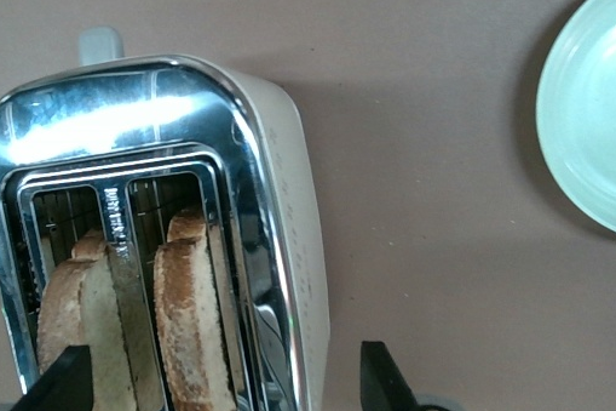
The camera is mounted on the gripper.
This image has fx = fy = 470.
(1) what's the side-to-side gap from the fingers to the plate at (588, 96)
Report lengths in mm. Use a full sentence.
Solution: Measured sideways from the fingers, the position of the plate at (588, 96) is 244 millimeters right.
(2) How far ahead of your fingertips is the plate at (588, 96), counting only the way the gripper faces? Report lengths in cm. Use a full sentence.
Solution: Looking down the gripper's axis, the fingertips are behind the plate at (588, 96) by 17.4 centimeters.
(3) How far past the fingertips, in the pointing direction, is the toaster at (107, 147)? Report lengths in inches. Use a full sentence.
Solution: Depth-wise, along the approach, the toaster at (107, 147) lies in front of the fingers by 2.2 inches.
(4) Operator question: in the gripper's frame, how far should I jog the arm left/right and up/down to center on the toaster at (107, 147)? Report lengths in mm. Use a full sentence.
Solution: The sideways and vertical offset from the gripper's axis to the toaster at (107, 147) is 59 millimeters left and 71 millimeters up.
